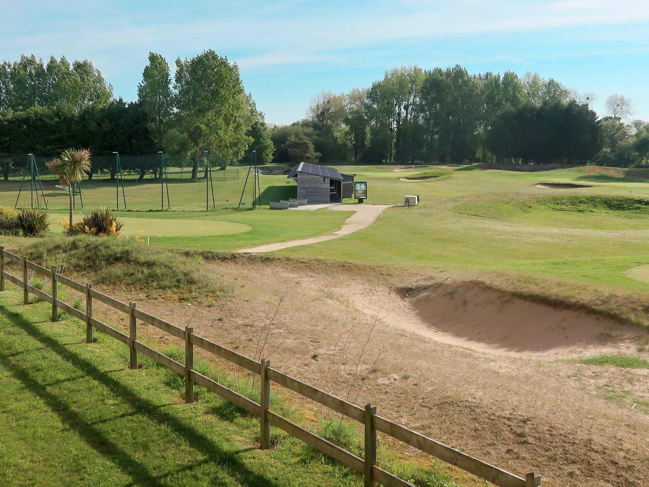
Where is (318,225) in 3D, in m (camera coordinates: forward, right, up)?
(31.95, -0.34, 0.90)

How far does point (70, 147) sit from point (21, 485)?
225ft

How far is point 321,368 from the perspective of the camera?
38.2ft

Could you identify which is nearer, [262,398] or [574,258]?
[262,398]

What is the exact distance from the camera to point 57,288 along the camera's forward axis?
577 inches

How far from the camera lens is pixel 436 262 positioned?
72.5 ft

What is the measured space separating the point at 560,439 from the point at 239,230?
21204mm

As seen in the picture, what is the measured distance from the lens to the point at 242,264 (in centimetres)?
2055

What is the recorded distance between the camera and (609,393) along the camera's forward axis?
11350 millimetres

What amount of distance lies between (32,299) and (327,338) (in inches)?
248

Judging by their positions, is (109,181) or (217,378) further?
(109,181)

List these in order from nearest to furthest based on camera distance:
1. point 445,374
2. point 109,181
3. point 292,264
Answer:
point 445,374 < point 292,264 < point 109,181

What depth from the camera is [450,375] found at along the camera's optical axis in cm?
1160

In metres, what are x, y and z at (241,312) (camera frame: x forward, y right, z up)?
(15.06, -1.97, -1.60)

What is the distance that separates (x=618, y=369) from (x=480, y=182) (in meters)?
56.7

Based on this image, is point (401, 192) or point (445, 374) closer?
point (445, 374)

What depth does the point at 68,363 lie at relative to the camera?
9555mm

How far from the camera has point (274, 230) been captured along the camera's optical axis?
28873mm

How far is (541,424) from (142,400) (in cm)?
550

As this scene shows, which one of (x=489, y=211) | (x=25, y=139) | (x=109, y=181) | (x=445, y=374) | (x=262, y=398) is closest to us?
(x=262, y=398)

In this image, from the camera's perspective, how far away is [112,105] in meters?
76.5

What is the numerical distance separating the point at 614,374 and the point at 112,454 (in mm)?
9217

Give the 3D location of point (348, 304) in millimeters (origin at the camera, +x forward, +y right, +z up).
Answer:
(16985, 614, -1565)
